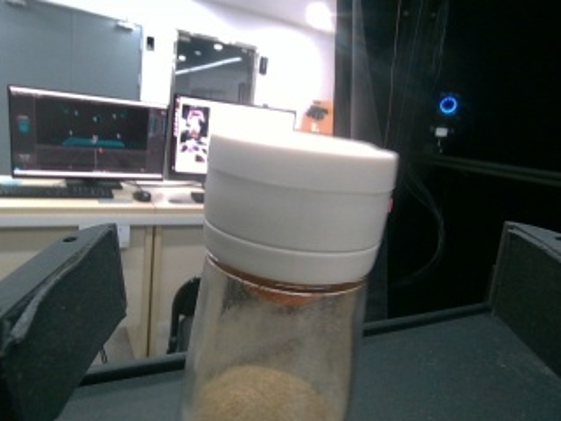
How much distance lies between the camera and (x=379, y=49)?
144.3 centimetres

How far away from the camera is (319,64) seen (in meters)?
3.598

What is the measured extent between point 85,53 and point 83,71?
12.6cm

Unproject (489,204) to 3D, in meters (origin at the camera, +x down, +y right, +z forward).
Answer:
(-0.021, 0.713, 1.318)

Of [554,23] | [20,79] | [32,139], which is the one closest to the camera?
[554,23]

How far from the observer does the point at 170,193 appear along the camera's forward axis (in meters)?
1.660

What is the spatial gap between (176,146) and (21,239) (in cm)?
71.7

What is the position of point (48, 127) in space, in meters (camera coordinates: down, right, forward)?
(-0.326, -0.910, 1.458)

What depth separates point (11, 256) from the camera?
3.995ft

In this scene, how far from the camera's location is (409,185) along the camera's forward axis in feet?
4.942

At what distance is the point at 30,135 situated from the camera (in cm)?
143.7

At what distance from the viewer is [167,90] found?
9.987ft

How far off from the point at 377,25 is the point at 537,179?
2.542ft

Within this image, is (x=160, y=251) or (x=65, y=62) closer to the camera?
(x=160, y=251)

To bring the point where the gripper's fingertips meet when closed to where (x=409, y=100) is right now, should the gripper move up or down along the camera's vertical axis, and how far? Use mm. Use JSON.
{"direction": "up", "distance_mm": 422}

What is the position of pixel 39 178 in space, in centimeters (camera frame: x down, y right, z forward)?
(-13.0, -96.4, 148.9)

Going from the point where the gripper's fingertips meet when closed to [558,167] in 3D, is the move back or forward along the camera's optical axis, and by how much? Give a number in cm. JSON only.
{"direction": "forward", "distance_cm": 100.6}

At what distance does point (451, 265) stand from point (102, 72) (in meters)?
2.683

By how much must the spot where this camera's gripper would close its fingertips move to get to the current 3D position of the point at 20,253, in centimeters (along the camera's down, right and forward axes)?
(13.5, -86.8, 111.4)

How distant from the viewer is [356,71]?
146.2cm

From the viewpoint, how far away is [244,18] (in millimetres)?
3254

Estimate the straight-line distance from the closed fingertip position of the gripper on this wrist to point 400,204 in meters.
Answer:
1.559

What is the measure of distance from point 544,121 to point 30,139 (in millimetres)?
1775

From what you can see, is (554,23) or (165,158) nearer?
(554,23)

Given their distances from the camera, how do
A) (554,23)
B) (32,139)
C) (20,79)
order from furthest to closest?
(20,79)
(32,139)
(554,23)

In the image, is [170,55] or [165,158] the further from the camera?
[170,55]

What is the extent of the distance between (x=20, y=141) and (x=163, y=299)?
32.39 inches
